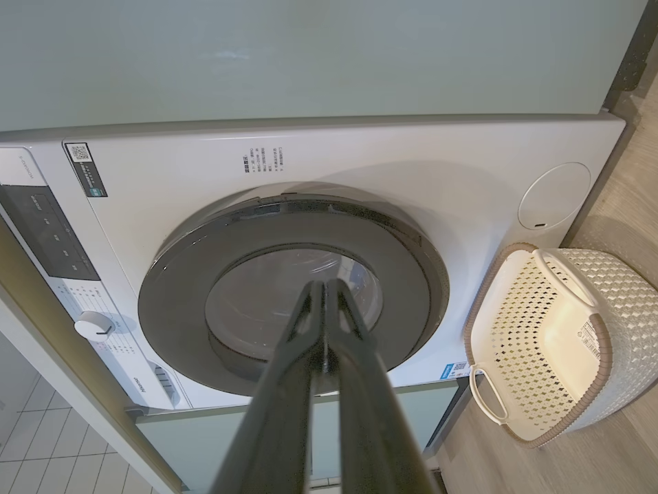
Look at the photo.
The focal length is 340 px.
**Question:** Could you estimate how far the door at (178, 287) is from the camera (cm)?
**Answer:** Approximately 42.8 centimetres

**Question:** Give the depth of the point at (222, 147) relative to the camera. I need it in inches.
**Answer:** Approximately 13.8 inches

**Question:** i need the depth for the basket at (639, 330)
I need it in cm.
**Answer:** Approximately 35.9 centimetres

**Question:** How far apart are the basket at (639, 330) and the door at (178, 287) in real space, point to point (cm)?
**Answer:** Approximately 54.5 centimetres

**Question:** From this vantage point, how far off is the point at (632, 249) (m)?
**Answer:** Approximately 0.449 metres

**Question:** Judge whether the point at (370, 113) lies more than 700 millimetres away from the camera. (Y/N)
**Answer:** N

